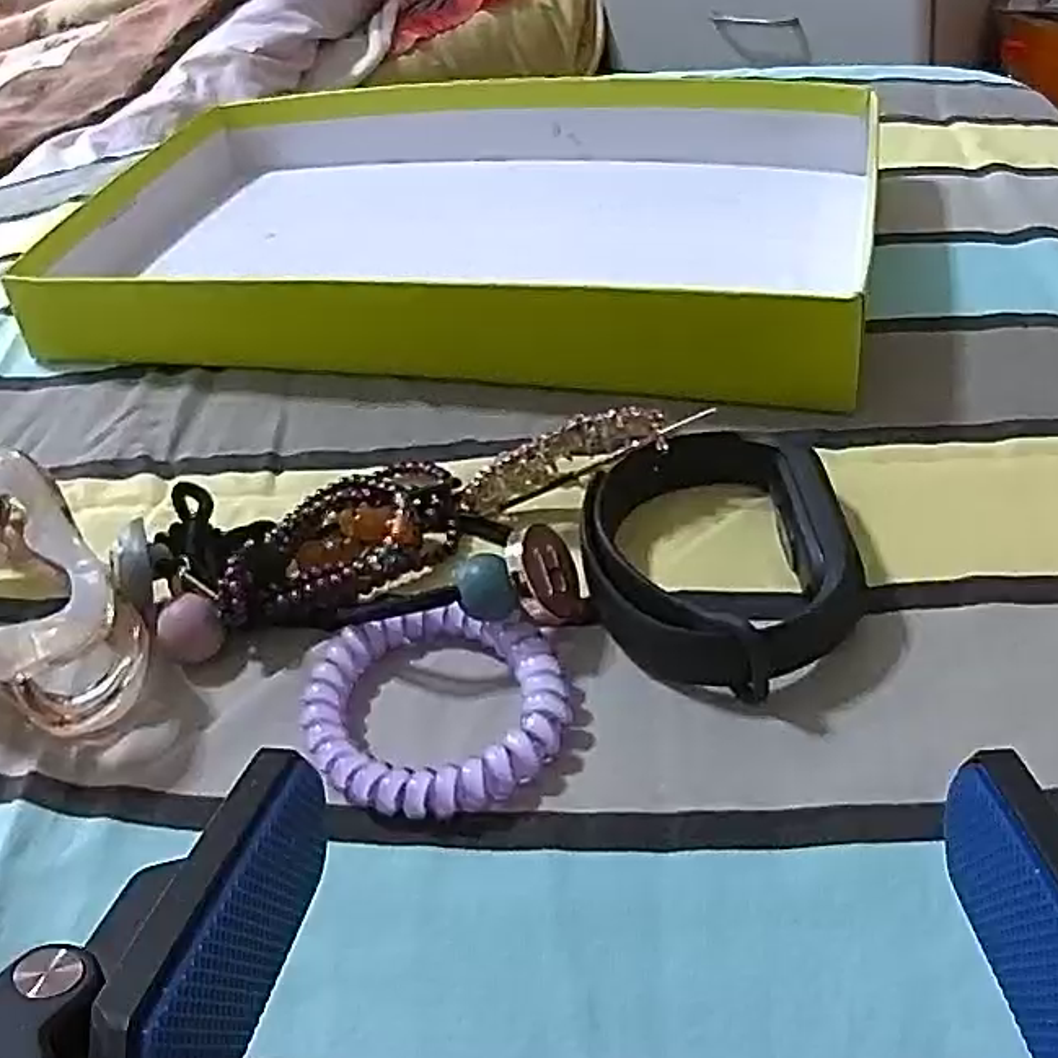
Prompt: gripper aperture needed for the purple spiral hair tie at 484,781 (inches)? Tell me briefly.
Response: The purple spiral hair tie at 484,781: about 2.1 inches.

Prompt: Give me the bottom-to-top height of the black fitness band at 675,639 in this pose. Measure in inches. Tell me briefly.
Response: It stands 0.6 inches high.

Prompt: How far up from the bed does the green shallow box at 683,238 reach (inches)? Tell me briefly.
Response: It's 1.3 inches tall.

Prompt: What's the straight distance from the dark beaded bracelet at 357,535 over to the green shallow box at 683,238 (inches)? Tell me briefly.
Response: I get 6.2 inches.

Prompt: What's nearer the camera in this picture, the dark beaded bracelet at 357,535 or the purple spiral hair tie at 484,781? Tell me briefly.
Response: Should be the purple spiral hair tie.

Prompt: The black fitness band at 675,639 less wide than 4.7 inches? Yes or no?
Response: yes

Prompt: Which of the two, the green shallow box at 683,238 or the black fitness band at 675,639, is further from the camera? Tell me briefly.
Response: Looks like the green shallow box.

